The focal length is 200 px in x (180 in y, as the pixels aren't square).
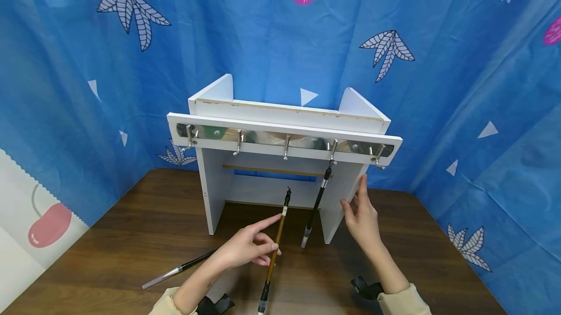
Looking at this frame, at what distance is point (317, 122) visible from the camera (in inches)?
12.73

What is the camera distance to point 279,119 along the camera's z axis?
1.052 feet

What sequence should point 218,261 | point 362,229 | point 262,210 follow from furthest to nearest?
point 262,210 → point 362,229 → point 218,261

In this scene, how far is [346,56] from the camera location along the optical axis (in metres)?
0.52

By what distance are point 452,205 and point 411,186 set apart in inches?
7.21

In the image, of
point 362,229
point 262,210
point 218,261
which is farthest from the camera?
point 262,210

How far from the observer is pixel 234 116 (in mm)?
319

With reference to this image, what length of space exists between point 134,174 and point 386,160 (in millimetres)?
696

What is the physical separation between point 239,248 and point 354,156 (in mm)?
273

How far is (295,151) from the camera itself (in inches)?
13.67

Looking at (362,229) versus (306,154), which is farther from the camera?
(362,229)

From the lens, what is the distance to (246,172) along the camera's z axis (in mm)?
739

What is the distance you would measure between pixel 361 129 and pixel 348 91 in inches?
8.90

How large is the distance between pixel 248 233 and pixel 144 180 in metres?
0.53

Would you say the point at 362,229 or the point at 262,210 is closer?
the point at 362,229

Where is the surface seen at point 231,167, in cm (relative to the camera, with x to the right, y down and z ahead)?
(-13.6, 2.9, 55.4)

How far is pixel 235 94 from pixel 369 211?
46.3 cm

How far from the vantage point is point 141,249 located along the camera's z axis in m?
0.49

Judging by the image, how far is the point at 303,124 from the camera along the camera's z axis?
1.066ft

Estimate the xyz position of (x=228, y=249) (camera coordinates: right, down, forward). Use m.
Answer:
(-0.089, 0.174, 0.341)

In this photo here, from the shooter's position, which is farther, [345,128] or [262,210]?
[262,210]

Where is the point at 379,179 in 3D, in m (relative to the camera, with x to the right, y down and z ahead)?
(0.369, 0.089, 0.752)

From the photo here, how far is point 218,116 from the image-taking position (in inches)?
12.57
